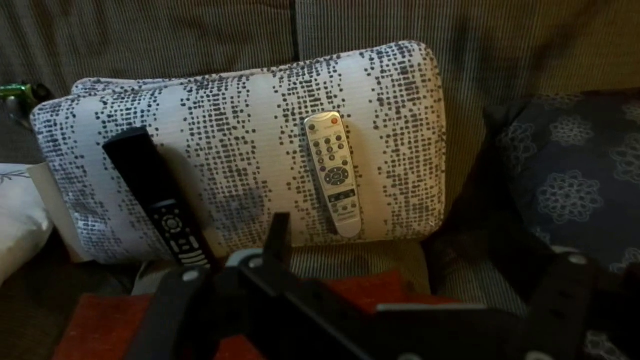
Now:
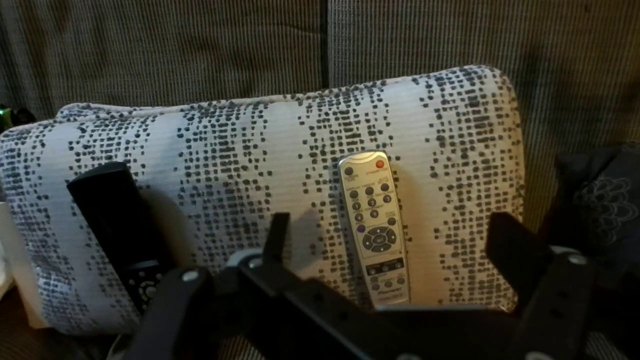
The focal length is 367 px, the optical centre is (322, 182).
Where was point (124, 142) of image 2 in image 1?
[139, 111]
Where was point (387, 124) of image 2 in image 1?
[340, 89]
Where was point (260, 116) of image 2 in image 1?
[243, 86]
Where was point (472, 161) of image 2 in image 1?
[403, 116]
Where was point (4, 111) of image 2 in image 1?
[25, 87]
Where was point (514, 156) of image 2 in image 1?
[435, 110]
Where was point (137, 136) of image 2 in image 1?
[149, 106]
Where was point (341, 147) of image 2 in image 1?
[306, 108]
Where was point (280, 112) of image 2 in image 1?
[258, 83]
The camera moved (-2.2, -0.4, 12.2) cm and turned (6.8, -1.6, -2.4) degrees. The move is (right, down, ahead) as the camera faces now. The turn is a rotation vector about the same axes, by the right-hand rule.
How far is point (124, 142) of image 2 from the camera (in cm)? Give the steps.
Same point in image 1: (139, 111)
Lens distortion: small
Corrected for the turn = (139, 111) rotated by (-6.8, 1.6, 2.4) degrees = (157, 149)
Disparity in x = 157 − 124 = 33 px
Pixels from centre = 157 − 322 = -165 px
Depth = (focal length × move right − pixels from centre × move ahead) / disparity = (367 × (-2.2) − (-165) × 12.2) / 33 = (-807.4 − (-2013)) / 33 = 1205.6 / 33 = 36.5 cm
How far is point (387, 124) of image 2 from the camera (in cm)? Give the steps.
Same point in image 1: (340, 89)
Lens distortion: small
Corrected for the turn = (340, 89) rotated by (-6.8, 1.6, 2.4) degrees = (353, 135)
Disparity in x = 353 − 387 = -34 px
Pixels from centre = 353 − 322 = 31 px
Depth = (focal length × move right − pixels from centre × move ahead) / disparity = (367 × (-2.2) − 31 × 12.2) / (-34) = (-807.4 − 378.2) / (-34) = -1185.6 / (-34) = 34.9 cm
